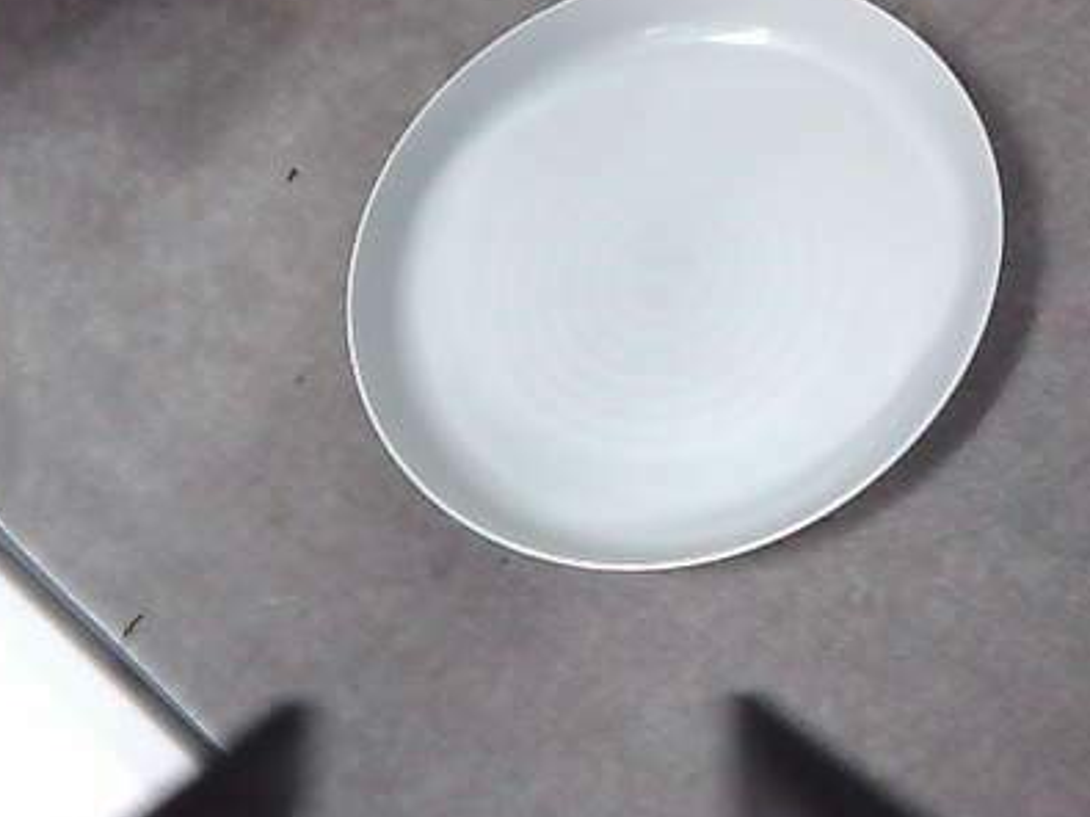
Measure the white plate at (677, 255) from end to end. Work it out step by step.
Physical size ≈ 18.4 cm
Opposite edges: (438, 505), (909, 34)
Size in pixels = √((909 - 438)² + (505 - 34)²) = 666 px
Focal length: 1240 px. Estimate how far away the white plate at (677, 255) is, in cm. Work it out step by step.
Depth = focal length · physical size / size in pixels = 1240 · 18.4 / 666 = 34.3 cm
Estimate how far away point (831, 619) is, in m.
0.316
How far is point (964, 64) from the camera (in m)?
0.353
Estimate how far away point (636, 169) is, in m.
0.374
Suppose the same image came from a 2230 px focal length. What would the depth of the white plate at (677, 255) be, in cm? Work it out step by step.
Depth = focal length · physical size / size in pixels = 2230 · 18.4 / 666 = 61.6 cm
